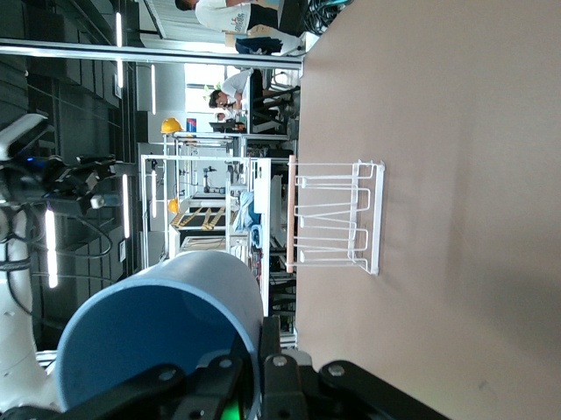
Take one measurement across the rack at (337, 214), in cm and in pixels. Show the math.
Physical span ≈ 30.2 cm
Edges: (332, 266), (337, 163)
Span in pixels = √((337 − 332)² + (266 − 163)²) = 103 px
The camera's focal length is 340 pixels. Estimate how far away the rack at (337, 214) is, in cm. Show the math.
Depth = focal length × physical span ÷ span in pixels = 340 × 30.2 ÷ 103 = 99.7 cm
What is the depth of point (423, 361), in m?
0.553
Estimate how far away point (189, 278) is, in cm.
13.4
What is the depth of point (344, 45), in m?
0.893
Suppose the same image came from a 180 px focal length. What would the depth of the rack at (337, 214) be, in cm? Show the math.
Depth = focal length × physical span ÷ span in pixels = 180 × 30.2 ÷ 103 = 52.8 cm
